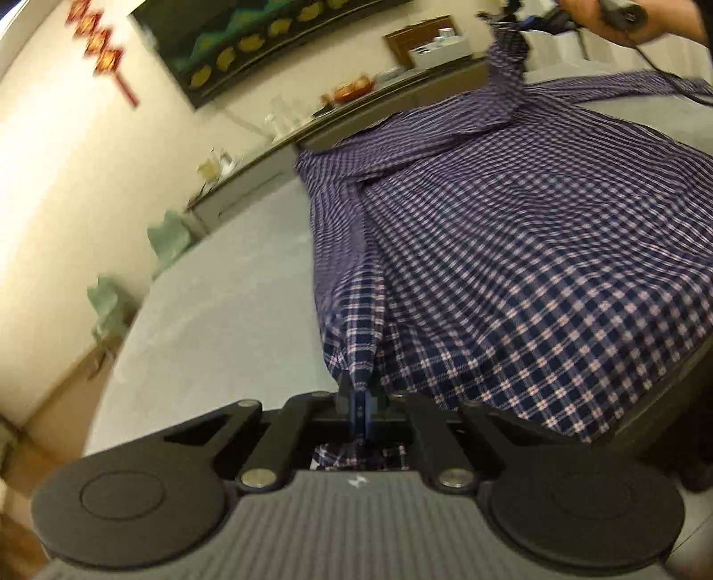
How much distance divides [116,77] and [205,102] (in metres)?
0.656

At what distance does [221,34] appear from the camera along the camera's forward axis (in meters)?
1.184

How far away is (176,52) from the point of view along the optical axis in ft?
3.871

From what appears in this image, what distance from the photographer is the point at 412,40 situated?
4.695ft

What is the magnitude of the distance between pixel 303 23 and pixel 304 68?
10.77 inches

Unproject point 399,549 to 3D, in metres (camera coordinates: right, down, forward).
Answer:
(0.007, 0.044, 0.047)

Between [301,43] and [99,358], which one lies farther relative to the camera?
[99,358]

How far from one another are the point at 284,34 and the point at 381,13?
0.555 meters

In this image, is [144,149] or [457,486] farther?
[144,149]

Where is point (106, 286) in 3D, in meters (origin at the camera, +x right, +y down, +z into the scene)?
(-1.843, -0.113, 1.920)

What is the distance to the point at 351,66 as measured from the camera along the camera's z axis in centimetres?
150.8

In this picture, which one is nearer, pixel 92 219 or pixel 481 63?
pixel 481 63

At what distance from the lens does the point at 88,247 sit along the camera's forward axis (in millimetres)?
1755

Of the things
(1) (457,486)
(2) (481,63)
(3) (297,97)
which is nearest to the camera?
(1) (457,486)

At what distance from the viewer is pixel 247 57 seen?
4.294ft

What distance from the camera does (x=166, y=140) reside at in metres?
1.531

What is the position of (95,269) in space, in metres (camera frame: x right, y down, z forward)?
(-1.911, -0.234, 1.856)

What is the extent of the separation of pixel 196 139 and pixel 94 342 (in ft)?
6.388

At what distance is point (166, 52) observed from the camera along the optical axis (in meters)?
1.165

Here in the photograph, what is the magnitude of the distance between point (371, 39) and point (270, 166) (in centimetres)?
93.4

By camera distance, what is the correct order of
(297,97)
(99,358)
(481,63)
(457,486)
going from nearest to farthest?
(457,486), (481,63), (297,97), (99,358)

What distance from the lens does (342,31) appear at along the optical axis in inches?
54.01

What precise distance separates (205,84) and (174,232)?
894 millimetres
